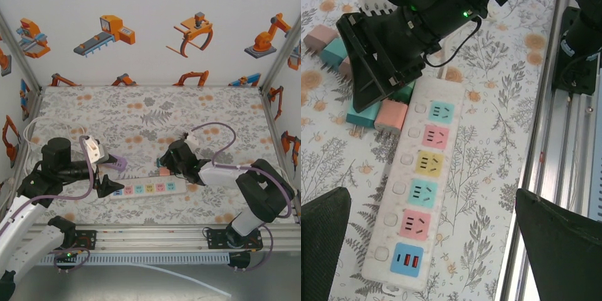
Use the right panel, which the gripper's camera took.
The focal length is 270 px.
How far does the arm still need to advance before the fingertips are even with the power strip seen at 419,193?
Something like 110 millimeters.
